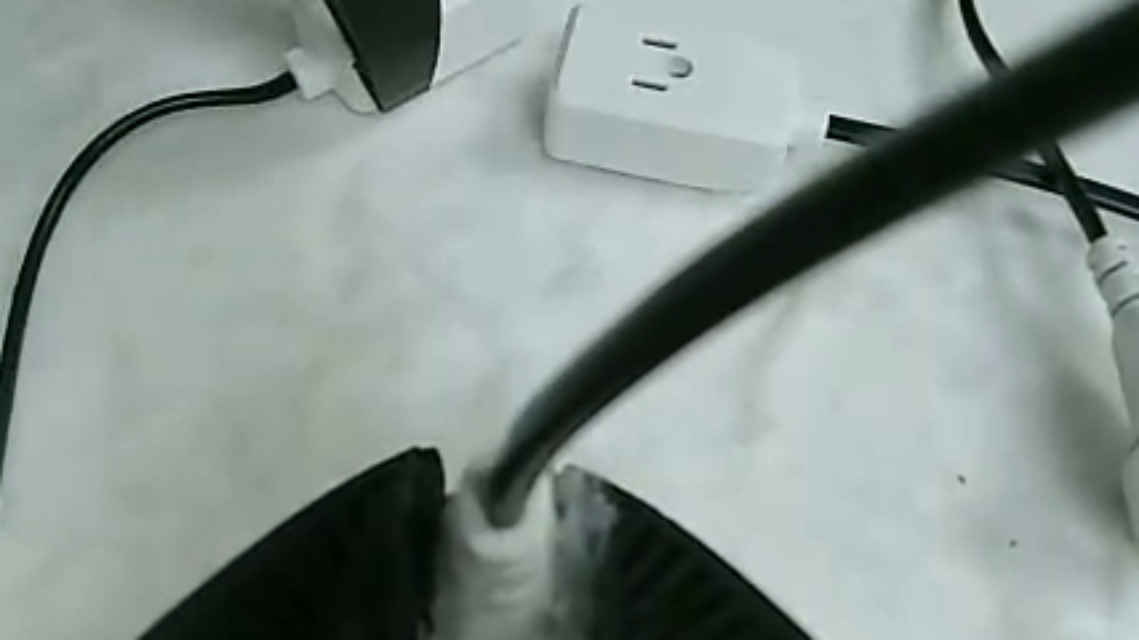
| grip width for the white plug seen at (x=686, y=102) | 3.5 centimetres. |
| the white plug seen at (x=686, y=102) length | 5.0 centimetres. |
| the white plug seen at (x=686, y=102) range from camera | 24.7 centimetres. |
